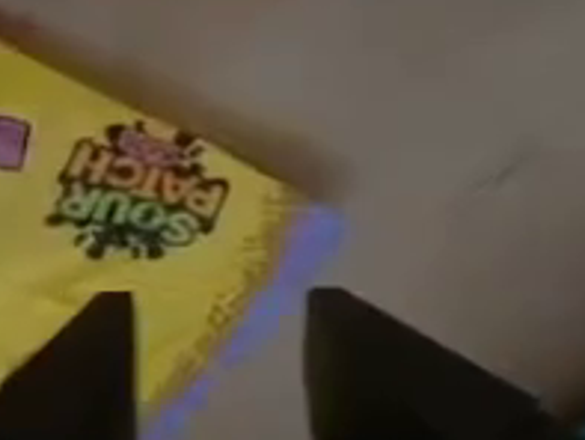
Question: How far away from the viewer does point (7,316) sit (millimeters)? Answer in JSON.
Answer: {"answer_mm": 139}

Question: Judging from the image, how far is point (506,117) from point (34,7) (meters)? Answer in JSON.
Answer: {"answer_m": 0.064}

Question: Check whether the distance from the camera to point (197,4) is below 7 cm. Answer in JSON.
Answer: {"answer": false}

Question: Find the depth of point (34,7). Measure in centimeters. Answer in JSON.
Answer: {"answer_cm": 11.7}

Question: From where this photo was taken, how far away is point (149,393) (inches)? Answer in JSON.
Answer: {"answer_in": 6.1}

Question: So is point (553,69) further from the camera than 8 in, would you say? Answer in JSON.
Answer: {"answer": false}

